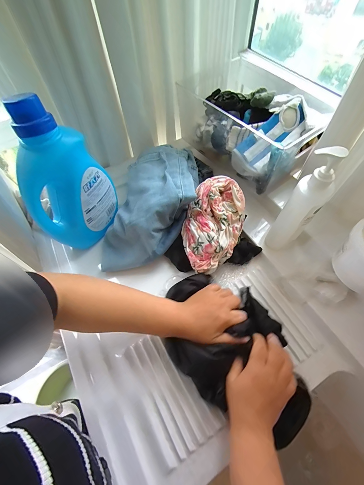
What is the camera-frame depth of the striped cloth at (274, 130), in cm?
50.3
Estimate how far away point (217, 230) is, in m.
0.421
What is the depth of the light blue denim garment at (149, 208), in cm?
50.4
